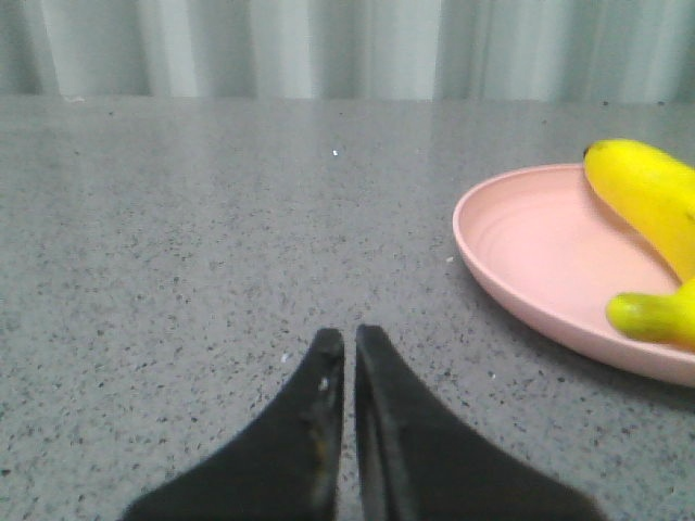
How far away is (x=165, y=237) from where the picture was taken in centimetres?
32.6

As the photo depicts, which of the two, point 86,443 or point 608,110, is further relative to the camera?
point 608,110

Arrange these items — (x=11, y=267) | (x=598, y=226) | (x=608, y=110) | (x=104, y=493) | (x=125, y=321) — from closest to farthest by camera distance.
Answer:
(x=104, y=493) < (x=125, y=321) < (x=11, y=267) < (x=598, y=226) < (x=608, y=110)

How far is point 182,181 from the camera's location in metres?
0.408

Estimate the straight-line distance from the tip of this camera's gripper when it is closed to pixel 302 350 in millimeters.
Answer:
119

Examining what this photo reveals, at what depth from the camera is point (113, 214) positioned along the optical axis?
354 mm

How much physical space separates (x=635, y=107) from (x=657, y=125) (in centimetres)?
7.5

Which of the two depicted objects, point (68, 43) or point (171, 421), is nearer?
point (171, 421)

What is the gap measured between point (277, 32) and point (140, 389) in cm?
53.0

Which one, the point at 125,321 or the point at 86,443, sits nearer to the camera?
the point at 86,443

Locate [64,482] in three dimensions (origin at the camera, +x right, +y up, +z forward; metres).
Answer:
(-0.091, -0.078, 0.173)

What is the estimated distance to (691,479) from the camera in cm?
17.7

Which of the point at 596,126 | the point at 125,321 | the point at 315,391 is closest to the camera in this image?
the point at 315,391

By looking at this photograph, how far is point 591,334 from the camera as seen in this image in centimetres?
20.1

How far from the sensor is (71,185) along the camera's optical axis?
399 mm

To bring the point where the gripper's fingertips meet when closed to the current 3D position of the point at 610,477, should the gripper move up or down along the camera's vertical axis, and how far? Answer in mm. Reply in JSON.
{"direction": "down", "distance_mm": 46}

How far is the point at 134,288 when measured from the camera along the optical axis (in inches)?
10.83

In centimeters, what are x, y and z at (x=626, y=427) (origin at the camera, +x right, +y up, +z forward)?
(10.1, -6.9, 19.7)

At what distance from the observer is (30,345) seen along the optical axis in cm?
23.3

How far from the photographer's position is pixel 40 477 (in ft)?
0.574

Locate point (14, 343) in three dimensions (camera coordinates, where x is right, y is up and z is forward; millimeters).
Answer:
(-145, -45, 234)

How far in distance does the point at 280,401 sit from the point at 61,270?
0.253 meters

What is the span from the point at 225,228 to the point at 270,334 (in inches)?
4.57

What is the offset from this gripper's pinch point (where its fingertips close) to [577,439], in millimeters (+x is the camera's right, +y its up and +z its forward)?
(82, -38, 76)

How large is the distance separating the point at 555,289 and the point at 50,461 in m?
0.228

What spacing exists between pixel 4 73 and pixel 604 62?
720 mm

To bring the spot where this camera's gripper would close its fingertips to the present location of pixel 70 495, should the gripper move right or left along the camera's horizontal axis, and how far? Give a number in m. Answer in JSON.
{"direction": "left", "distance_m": 0.087}
